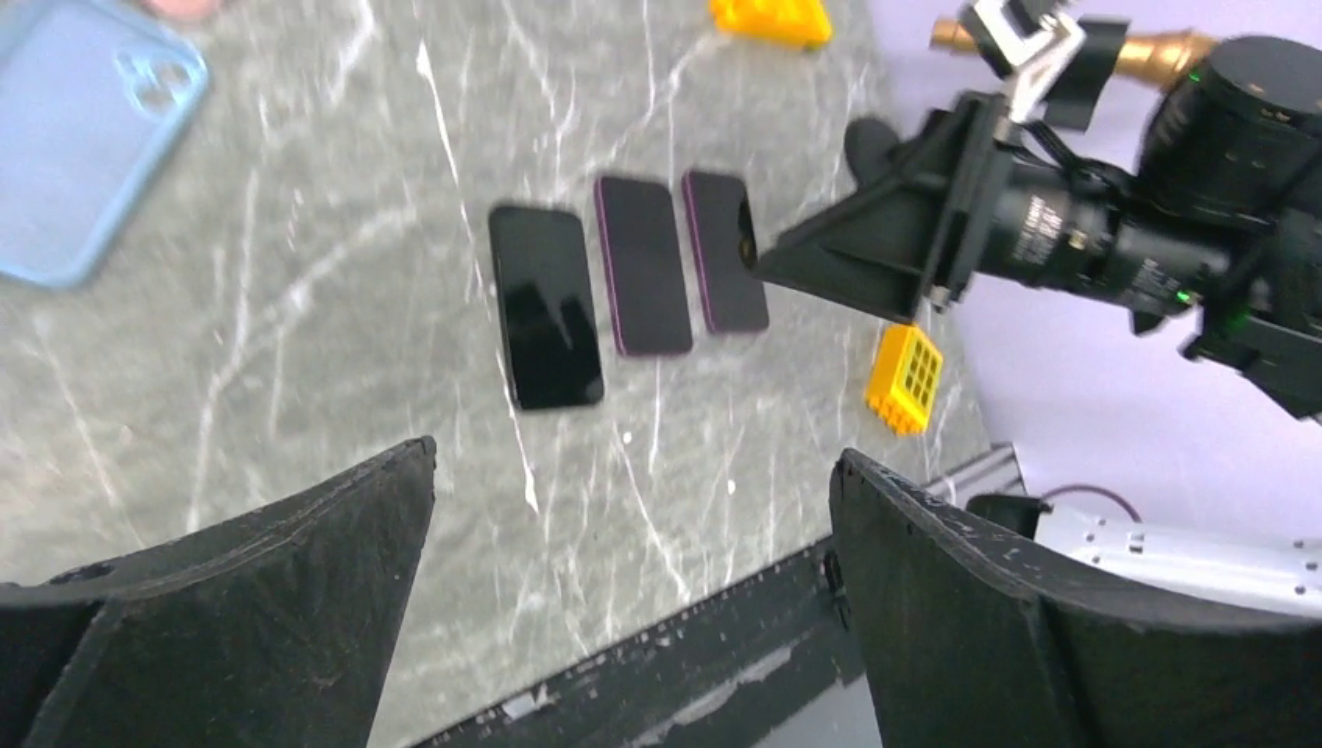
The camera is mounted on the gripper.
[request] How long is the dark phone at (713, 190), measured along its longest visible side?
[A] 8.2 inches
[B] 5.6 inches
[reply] [B] 5.6 inches
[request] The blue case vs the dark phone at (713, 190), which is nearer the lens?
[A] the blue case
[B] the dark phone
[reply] [A] the blue case
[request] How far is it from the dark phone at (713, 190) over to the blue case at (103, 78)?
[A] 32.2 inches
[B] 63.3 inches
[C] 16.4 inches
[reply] [C] 16.4 inches
